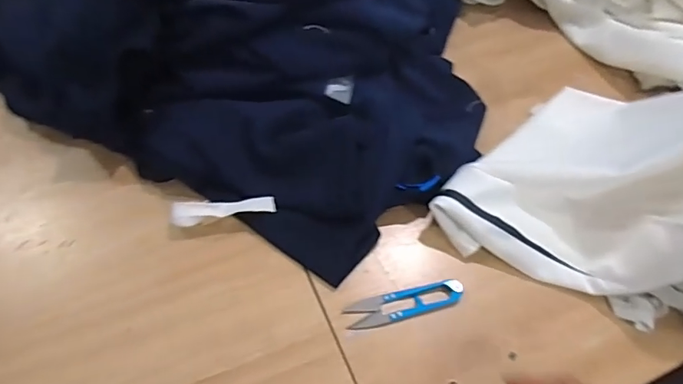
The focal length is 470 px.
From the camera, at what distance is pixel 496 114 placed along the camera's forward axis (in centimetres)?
60.5

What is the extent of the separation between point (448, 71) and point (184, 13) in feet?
1.104

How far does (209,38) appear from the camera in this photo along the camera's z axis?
0.495 m

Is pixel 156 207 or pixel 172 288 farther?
pixel 156 207

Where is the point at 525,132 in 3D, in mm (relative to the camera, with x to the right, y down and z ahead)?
(225, -73, 581)

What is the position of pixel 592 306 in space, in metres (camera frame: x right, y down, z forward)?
(0.255, 0.116, 0.482)

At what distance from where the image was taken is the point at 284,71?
503 mm

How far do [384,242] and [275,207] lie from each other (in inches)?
4.79

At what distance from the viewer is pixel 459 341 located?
45.9 cm

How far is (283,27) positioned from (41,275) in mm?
349

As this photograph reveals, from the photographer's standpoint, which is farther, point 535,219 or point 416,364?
point 535,219

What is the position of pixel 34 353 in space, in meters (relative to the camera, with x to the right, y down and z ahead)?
(-0.281, 0.148, 0.435)

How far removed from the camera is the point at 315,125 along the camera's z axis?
50.6 centimetres

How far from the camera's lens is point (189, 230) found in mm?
506

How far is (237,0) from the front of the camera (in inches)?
19.44

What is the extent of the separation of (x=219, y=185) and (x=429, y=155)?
0.231 meters

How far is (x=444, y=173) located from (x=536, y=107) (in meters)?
0.189

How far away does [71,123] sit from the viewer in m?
0.516

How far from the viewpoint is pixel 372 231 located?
504 millimetres

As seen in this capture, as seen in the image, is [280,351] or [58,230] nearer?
[280,351]

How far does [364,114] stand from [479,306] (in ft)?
0.762
